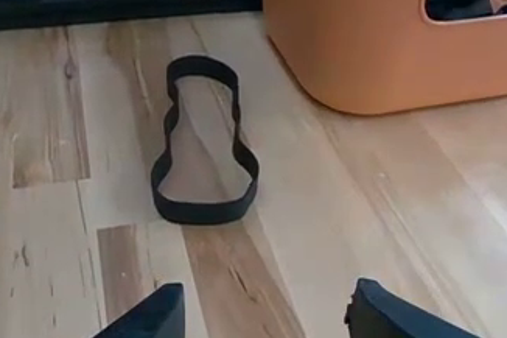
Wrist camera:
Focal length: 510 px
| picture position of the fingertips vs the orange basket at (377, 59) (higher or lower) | lower |
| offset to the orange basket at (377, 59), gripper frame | right: 7.9 cm / up: 3.7 cm / forward: 21.9 cm |
